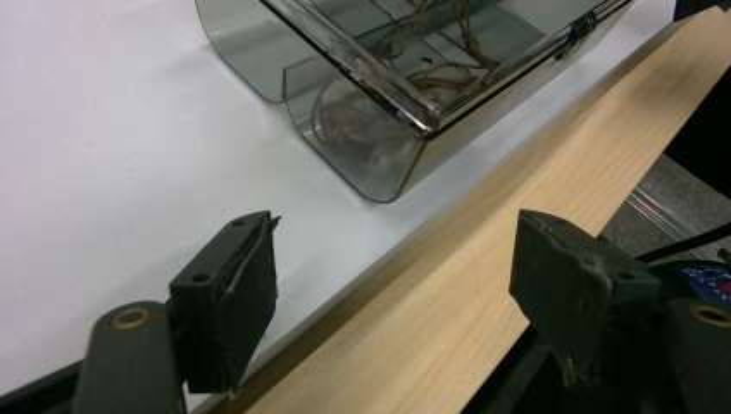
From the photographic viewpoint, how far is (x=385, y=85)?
108 millimetres

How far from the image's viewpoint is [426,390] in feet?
0.431

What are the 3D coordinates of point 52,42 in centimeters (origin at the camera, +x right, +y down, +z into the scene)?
(-12.9, -6.8, 15.3)

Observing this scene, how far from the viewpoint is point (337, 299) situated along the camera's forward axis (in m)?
0.127

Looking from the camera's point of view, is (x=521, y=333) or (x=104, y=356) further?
(x=521, y=333)

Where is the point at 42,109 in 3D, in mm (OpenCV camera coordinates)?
(-118, -36, 135)

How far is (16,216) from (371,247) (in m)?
0.111

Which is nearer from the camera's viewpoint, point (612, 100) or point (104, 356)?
point (104, 356)

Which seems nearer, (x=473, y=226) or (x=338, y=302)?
(x=338, y=302)

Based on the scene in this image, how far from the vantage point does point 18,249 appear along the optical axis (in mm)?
109

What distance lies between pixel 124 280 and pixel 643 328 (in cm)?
12.8

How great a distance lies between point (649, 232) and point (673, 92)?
864mm

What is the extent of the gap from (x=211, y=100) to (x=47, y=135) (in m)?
0.057

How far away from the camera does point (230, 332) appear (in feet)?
0.219

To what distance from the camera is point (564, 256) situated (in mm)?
75

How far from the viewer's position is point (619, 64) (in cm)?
25.4

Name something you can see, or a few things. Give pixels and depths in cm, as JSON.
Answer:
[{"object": "box", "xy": [380, 88], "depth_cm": 10.8}]

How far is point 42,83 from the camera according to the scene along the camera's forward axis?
0.141m
